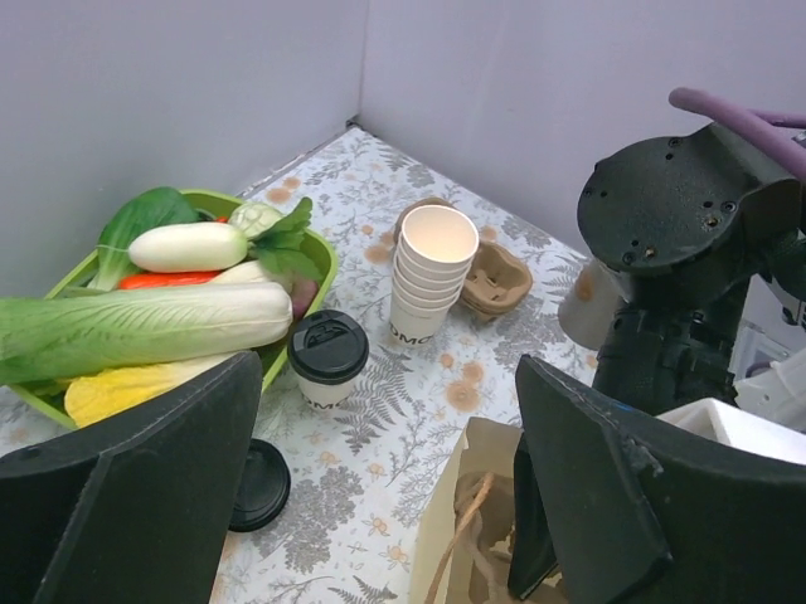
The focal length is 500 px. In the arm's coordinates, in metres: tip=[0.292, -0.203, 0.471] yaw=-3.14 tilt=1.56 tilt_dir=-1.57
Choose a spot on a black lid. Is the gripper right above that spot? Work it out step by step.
Black lid: pixel (329, 345)
Going straight down, the gripper lands at: (327, 602)
Offset right in the image: about -0.024 m
Offset up in the image: about 0.228 m
Image right, in the arm's axes = (cos(yaw), sin(yaw)) = (cos(-3.14), sin(-3.14)) = (-1.000, -0.002)
Image up, in the arm's axes = (-sin(yaw), cos(yaw)) = (0.002, -1.000)
Move = offset right * image right + offset up * image up = -0.024 * (-1.000, -0.002) + 0.228 * (0.002, -1.000) = (0.024, -0.228) m
Target = tip + move = (0.292, -0.203) + (0.024, -0.228) = (0.316, -0.431) m
Distance to move = sqrt(0.024^2 + (-0.228)^2) = 0.229 m
Lined up (within 0.02 m)? 0.229 >= 0.02, so no
